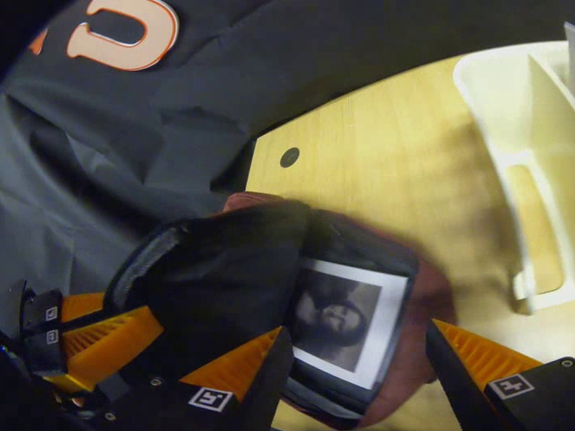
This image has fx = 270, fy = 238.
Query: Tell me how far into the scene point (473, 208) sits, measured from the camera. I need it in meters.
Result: It's 0.272 meters away.
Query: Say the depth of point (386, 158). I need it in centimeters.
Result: It's about 39.9 centimeters away.
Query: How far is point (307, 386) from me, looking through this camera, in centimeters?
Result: It's 28.9 centimeters away.
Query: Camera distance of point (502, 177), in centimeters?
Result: The camera is 13.2 centimeters from point (502, 177).
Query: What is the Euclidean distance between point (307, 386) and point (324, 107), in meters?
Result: Looks like 0.620 meters.
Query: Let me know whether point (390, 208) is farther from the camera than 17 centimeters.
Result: Yes.
